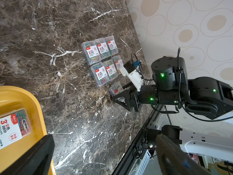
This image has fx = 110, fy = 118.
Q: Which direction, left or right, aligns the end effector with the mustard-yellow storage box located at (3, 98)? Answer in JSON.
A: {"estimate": "left"}
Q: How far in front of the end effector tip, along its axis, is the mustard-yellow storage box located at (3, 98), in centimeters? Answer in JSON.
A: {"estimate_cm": 10.5}
